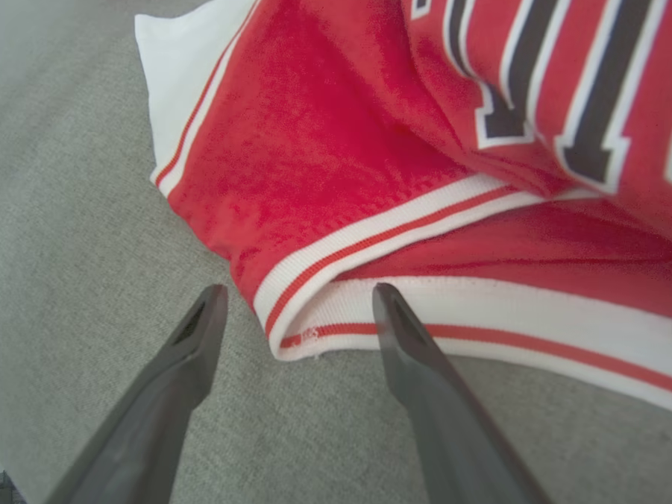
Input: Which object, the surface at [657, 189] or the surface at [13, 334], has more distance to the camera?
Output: The surface at [13, 334]
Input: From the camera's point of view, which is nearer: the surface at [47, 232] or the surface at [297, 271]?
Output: The surface at [297, 271]
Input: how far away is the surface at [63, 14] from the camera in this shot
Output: 267 millimetres
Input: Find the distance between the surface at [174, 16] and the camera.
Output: 213 millimetres
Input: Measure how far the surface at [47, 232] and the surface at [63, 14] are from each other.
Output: 217 millimetres
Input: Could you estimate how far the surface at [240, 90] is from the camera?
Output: 128 millimetres
